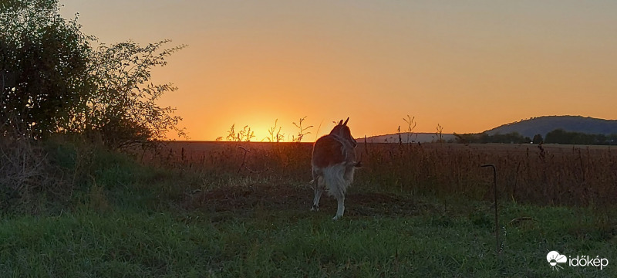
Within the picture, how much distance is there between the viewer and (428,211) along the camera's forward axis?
355 inches

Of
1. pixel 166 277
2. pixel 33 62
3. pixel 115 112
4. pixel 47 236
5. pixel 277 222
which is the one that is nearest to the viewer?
pixel 166 277

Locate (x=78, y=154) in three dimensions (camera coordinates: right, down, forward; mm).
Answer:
(-4827, 315, 11016)

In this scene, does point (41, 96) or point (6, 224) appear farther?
point (41, 96)

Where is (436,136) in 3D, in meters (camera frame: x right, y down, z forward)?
(3.23, -0.07, 13.21)

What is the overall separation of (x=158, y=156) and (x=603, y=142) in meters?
26.1

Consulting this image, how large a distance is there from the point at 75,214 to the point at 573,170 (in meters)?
9.75

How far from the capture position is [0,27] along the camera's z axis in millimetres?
11844

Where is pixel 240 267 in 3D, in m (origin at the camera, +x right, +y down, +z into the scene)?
(-0.66, 1.25, 5.11)

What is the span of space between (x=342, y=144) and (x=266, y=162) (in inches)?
211

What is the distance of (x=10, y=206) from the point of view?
8.53 metres

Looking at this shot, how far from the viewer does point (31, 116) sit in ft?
40.3

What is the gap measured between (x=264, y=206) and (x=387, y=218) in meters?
2.10

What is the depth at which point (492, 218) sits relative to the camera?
7816 mm

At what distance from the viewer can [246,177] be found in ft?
38.6

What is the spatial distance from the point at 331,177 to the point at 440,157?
5238mm

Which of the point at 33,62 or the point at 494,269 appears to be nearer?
the point at 494,269

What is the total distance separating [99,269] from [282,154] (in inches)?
345

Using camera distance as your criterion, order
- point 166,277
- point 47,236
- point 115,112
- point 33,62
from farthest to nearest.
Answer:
1. point 115,112
2. point 33,62
3. point 47,236
4. point 166,277

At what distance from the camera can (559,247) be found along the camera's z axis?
6.21m

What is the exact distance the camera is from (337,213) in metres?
8.12

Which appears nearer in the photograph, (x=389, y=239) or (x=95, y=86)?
(x=389, y=239)

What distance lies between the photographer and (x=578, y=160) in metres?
11.7
